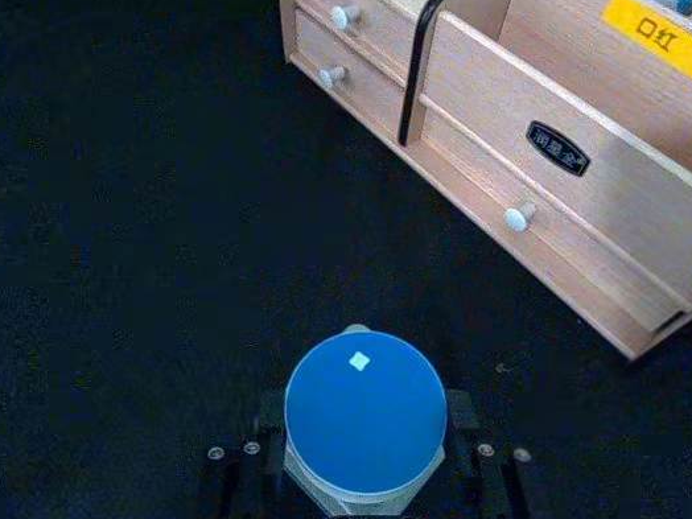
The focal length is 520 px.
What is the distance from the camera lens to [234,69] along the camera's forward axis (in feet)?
1.110

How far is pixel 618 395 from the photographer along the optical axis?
0.765ft

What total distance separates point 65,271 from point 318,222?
13.0cm

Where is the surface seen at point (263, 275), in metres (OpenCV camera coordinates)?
(-0.041, 0.008, 0.260)

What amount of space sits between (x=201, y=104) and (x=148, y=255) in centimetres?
11.1

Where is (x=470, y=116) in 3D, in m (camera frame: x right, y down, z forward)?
(0.060, -0.069, 0.248)

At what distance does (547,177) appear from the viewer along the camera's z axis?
0.755ft

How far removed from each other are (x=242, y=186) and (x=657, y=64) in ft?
0.680

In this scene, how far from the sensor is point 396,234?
274 millimetres

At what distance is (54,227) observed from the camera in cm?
27.0

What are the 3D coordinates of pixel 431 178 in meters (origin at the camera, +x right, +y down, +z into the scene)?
(0.047, -0.045, 0.288)

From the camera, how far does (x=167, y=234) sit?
270mm

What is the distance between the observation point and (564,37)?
0.248 m

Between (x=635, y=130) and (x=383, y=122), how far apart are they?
0.431 feet

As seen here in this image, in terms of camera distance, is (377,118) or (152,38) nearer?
(377,118)

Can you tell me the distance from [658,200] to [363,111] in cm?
17.4

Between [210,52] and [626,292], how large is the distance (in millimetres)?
291

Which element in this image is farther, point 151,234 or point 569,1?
point 151,234

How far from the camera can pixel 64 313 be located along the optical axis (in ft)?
0.805

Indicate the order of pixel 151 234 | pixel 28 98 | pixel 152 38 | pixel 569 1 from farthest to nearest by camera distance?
pixel 152 38
pixel 28 98
pixel 151 234
pixel 569 1

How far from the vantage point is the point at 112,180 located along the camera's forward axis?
0.288 meters

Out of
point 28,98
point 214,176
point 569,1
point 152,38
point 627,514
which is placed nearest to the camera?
point 627,514
